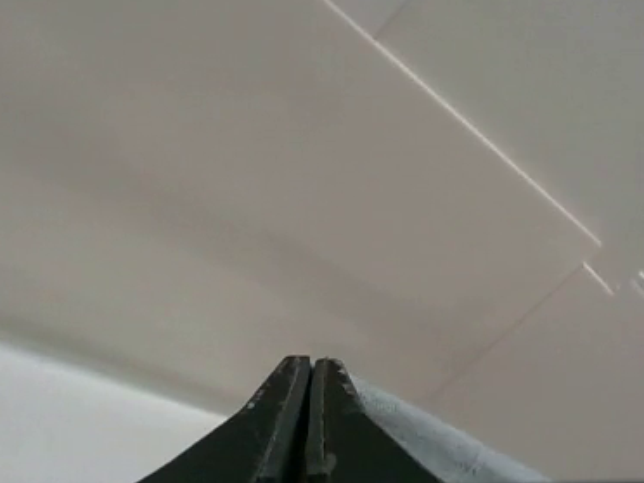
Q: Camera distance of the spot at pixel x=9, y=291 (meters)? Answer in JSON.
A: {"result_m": 0.783}
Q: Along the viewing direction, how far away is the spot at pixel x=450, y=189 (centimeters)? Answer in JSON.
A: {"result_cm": 86.8}
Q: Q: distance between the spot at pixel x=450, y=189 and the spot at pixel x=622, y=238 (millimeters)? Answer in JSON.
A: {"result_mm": 322}
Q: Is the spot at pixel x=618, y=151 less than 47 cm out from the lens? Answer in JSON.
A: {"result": false}
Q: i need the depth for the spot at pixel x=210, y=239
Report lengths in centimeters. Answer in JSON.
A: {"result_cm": 81.5}
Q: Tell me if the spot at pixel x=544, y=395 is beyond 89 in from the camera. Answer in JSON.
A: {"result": false}
